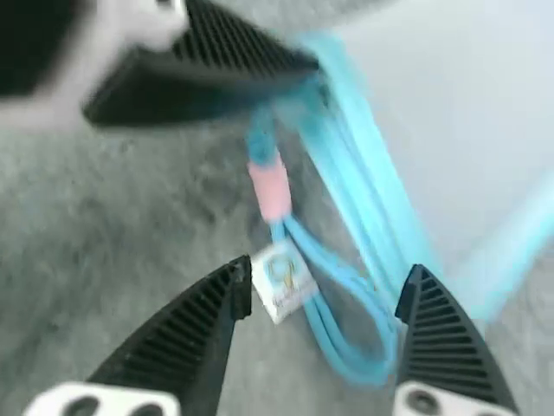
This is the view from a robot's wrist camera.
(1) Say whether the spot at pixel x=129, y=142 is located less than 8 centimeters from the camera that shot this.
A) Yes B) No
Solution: B
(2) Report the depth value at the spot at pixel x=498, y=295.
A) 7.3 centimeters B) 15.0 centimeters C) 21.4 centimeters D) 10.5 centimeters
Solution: C
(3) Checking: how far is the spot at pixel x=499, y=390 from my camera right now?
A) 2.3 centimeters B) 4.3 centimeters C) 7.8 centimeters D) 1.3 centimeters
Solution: C
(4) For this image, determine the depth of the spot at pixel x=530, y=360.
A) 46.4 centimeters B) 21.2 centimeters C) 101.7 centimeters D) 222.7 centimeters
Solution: B
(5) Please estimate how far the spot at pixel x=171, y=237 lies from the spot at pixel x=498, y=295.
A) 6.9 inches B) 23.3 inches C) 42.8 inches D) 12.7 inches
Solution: A
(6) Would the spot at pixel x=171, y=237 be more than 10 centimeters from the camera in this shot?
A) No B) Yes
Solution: B
